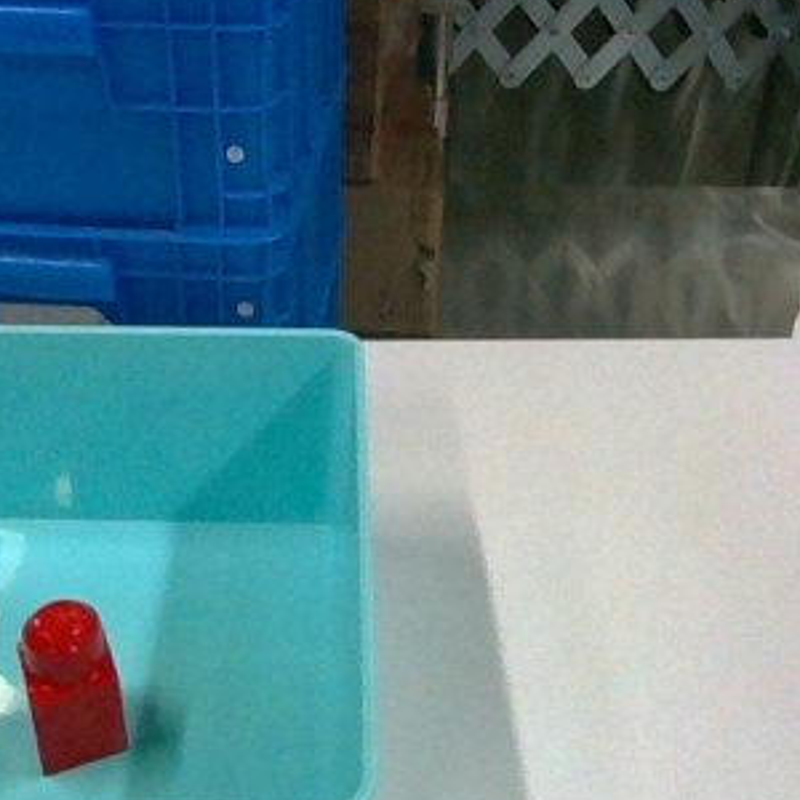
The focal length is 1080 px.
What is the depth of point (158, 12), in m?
0.609
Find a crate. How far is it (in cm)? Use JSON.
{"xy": [169, 481], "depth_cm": 48.4}
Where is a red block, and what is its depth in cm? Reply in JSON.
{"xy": [62, 654], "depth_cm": 35.8}
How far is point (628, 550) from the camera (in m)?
0.493
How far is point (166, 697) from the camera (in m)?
0.409
